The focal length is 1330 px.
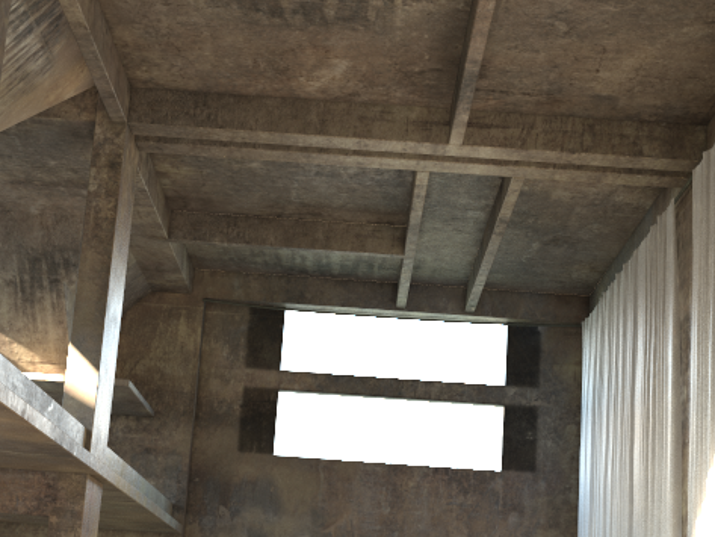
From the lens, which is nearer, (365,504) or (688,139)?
(688,139)

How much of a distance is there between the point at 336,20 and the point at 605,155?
15.0ft

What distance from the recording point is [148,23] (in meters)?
17.1

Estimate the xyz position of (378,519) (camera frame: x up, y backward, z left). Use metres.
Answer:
(-5.10, -26.69, -0.43)

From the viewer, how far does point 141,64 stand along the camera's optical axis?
59.9ft

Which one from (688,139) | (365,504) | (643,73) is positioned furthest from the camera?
(365,504)

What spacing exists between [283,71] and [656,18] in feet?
16.5

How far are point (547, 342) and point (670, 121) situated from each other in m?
9.58

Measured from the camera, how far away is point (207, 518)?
26651mm

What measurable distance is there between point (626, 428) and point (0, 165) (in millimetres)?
10959

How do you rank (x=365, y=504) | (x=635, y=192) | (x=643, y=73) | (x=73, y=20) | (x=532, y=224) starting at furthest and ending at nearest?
(x=365, y=504)
(x=532, y=224)
(x=635, y=192)
(x=643, y=73)
(x=73, y=20)

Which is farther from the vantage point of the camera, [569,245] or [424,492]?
[424,492]

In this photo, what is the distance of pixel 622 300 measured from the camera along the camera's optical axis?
76.4 ft

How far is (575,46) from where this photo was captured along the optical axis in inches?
664

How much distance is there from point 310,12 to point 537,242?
30.6 feet

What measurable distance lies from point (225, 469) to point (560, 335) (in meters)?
7.49

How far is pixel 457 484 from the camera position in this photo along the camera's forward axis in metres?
26.9

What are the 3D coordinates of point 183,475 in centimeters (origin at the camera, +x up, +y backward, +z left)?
(-418, -2657, 351)

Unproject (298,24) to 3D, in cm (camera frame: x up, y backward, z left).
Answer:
(302, -1681, 74)

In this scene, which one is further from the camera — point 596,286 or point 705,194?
point 596,286

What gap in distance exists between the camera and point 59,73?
58.3 ft

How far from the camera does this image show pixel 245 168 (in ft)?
71.7

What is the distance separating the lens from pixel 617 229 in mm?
23502
